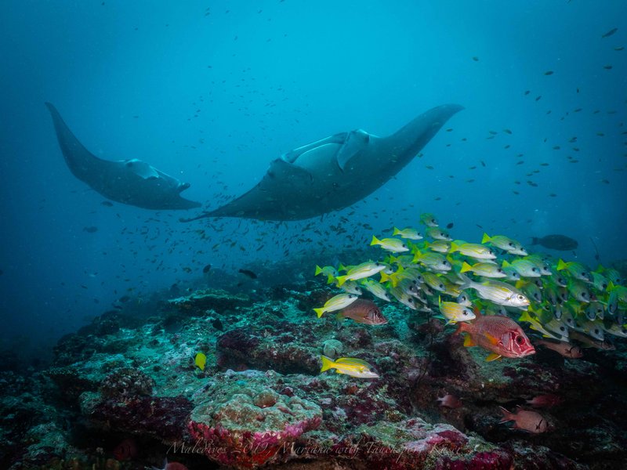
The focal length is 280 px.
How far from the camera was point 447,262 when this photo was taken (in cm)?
499

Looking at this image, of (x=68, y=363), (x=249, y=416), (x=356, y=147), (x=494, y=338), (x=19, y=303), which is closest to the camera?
(x=249, y=416)

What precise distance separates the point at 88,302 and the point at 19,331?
113ft

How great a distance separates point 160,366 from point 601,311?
7.12m

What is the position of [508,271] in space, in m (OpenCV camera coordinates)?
(3.16, 0.59, 4.62)

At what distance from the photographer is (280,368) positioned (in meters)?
4.70

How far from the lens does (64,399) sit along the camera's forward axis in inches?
193

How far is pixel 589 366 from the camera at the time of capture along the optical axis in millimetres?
4262

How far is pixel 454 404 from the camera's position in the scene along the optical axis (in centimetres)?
410

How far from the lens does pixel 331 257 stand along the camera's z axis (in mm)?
17125

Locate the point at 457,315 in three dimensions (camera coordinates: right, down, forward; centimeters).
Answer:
(180, 101, 356)

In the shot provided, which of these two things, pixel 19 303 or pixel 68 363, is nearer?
pixel 68 363

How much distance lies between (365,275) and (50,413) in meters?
5.58

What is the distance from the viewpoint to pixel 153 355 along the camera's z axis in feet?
19.2

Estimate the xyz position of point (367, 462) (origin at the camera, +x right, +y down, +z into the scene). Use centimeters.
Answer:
(49, 207, 258)

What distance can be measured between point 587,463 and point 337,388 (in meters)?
3.28

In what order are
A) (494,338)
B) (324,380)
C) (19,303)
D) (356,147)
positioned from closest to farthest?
(494,338), (324,380), (356,147), (19,303)

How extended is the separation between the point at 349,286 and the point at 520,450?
10.5 feet

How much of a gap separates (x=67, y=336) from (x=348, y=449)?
13.9 meters

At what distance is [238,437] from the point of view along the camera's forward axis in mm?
2322

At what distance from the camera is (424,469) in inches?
94.1

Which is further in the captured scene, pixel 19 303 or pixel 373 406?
pixel 19 303
